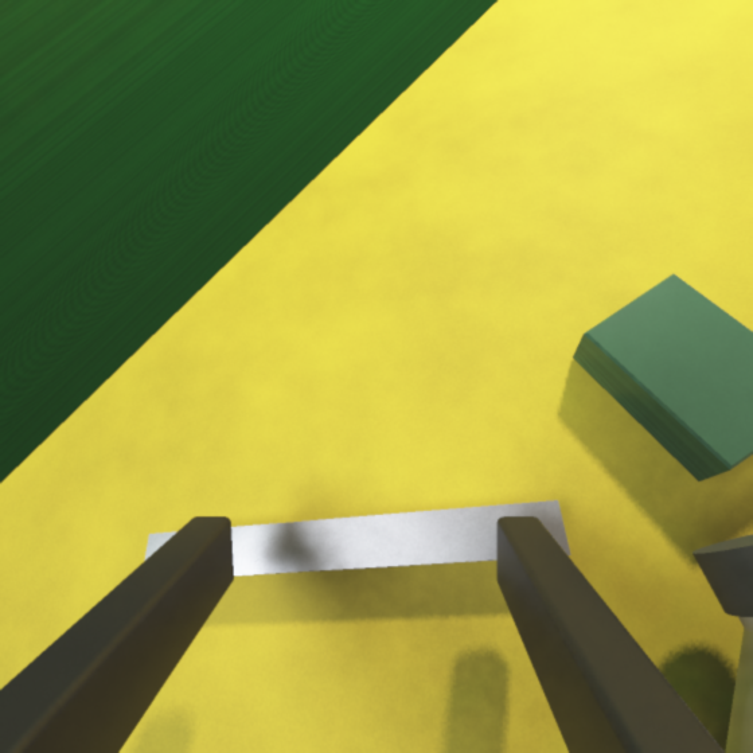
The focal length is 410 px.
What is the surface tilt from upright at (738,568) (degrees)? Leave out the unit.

33

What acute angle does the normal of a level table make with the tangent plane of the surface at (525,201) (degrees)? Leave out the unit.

90

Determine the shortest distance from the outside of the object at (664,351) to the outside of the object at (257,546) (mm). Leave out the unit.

42

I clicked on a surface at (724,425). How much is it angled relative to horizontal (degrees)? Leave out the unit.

0

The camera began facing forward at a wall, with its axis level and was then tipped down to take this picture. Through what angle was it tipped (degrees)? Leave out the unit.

63

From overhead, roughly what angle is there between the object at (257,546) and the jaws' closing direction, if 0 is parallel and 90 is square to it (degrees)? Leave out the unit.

3

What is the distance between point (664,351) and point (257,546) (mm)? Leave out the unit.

150

